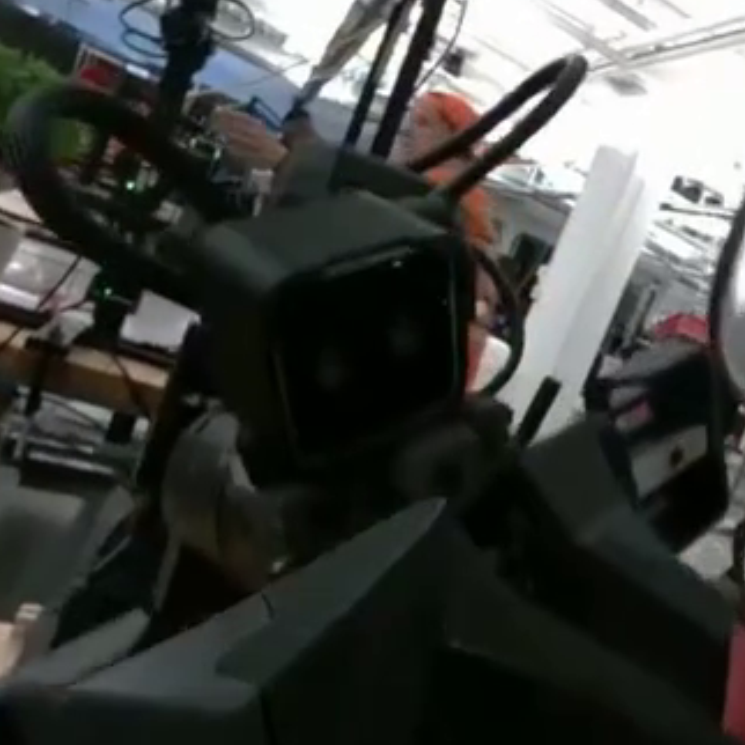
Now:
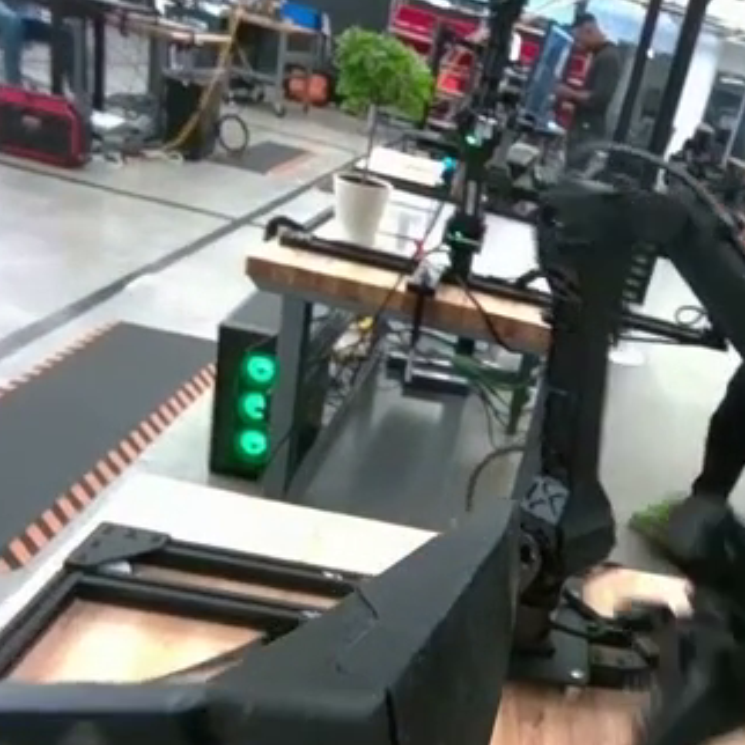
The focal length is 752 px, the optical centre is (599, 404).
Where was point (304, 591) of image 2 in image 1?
out of view
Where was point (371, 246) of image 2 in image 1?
out of view
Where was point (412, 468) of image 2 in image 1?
[19, 575]
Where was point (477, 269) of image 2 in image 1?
[129, 333]
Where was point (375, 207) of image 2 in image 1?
out of view
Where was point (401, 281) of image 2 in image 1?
[18, 334]
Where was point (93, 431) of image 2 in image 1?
out of view
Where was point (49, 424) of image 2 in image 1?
out of view
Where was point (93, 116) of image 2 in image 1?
out of view
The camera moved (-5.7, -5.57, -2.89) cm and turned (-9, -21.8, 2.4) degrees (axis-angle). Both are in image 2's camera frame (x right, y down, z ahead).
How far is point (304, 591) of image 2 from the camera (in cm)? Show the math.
Same point in image 1: out of view, so can't triangulate
Depth by eye: about 67.0 cm
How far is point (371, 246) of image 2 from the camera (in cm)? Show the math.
Same point in image 1: out of view, so can't triangulate
Depth by eye: about 174.3 cm
